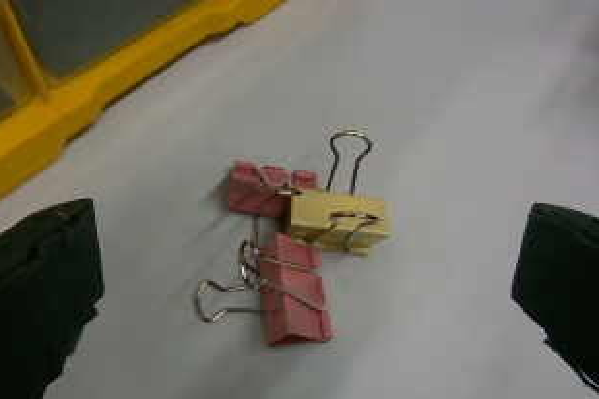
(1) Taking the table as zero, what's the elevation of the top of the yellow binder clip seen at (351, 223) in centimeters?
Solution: 3
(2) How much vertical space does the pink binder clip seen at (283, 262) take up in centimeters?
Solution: 2
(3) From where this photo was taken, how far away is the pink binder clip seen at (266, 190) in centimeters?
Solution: 19
